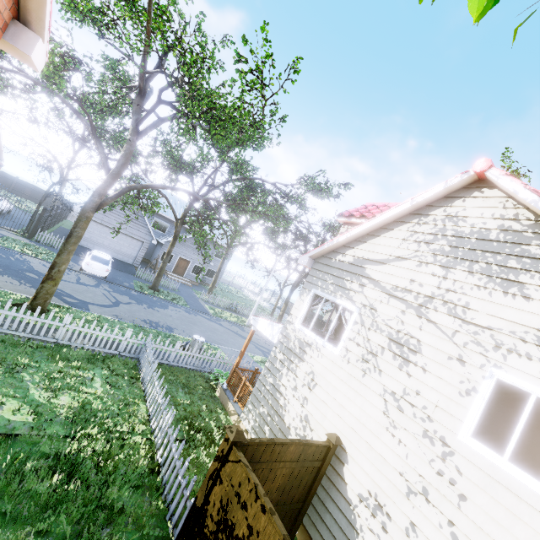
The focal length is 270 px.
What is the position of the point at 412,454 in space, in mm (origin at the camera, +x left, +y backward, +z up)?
(-2752, -5227, -3569)

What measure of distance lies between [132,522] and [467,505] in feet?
19.0

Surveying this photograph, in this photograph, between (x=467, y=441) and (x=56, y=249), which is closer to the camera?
(x=467, y=441)

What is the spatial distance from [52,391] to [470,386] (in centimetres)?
967

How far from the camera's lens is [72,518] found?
179 inches

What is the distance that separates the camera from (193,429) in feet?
26.6

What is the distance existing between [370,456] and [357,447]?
334mm

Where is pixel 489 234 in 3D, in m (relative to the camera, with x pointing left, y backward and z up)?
(-4.60, -5.64, 0.75)

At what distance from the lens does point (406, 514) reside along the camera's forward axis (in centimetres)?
494

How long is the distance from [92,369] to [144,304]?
397 inches

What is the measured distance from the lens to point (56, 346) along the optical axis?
350 inches

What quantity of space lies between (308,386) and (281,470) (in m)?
2.44

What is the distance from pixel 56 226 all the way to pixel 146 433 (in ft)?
103

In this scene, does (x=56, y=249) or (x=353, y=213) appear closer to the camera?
(x=353, y=213)

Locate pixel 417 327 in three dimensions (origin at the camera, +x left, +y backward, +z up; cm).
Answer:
(-330, -604, -129)

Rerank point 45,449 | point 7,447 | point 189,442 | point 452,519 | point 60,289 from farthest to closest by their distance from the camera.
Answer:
point 60,289 → point 189,442 → point 45,449 → point 7,447 → point 452,519

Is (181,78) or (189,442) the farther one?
(181,78)

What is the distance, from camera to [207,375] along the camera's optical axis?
40.4 feet

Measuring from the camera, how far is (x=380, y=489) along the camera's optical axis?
5.41 m

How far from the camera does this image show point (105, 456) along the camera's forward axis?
5957 mm

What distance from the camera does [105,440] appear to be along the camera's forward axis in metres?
6.29

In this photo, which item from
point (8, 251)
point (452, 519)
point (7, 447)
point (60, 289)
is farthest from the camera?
point (8, 251)

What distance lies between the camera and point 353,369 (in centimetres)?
682
